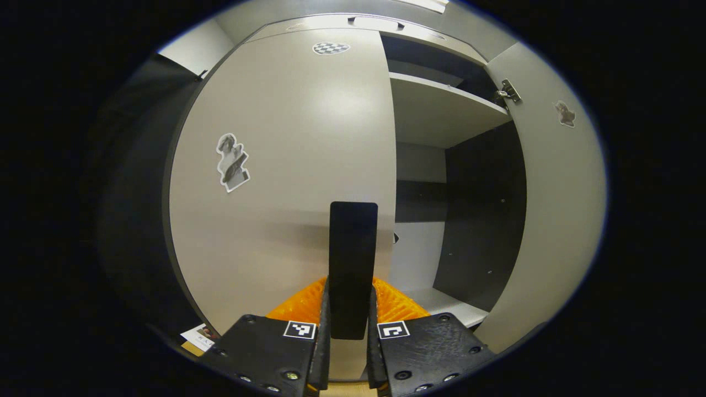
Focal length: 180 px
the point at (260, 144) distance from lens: 13.6 centimetres.
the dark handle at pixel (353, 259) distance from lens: 10.9 centimetres.
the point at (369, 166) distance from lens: 14.3 centimetres.
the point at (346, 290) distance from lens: 10.9 centimetres.
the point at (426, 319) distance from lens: 6.4 centimetres.
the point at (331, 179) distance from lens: 14.1 centimetres.
